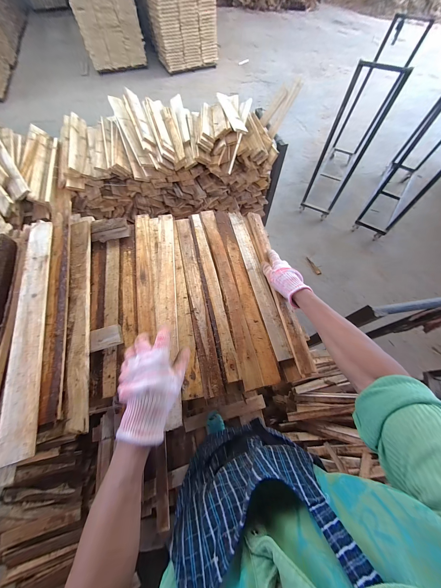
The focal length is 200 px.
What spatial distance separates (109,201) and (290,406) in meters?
1.682

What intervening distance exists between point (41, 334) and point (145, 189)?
1.010 m

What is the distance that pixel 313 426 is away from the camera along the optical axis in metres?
1.221

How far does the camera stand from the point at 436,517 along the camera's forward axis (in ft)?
0.503

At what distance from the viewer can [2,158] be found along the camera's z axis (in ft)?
3.011

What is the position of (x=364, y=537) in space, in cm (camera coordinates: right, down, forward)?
(13.2, 22.3, 18.2)

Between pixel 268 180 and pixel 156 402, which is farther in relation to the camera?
pixel 268 180

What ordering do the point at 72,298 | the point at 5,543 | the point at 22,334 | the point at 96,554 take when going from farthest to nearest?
the point at 5,543, the point at 72,298, the point at 22,334, the point at 96,554

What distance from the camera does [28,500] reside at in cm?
130.2

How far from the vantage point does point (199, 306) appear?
48.0 centimetres

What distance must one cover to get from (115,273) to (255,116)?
1.488 meters

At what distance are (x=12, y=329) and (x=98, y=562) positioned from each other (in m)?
0.366

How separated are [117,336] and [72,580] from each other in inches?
12.13

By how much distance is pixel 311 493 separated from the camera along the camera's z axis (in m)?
0.232

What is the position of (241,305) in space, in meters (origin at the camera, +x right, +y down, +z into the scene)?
(0.050, 0.028, 0.482)

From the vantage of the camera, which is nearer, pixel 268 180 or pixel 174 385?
pixel 174 385

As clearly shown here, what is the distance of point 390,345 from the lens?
2206 millimetres

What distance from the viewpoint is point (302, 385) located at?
4.191ft

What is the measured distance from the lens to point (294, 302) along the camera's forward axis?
439 mm

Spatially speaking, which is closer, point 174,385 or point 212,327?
point 174,385

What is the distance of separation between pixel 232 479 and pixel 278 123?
158.5 cm

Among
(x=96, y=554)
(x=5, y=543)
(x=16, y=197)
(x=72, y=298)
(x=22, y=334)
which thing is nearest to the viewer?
(x=96, y=554)

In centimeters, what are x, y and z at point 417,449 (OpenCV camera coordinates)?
(20.1, 15.8, 20.3)
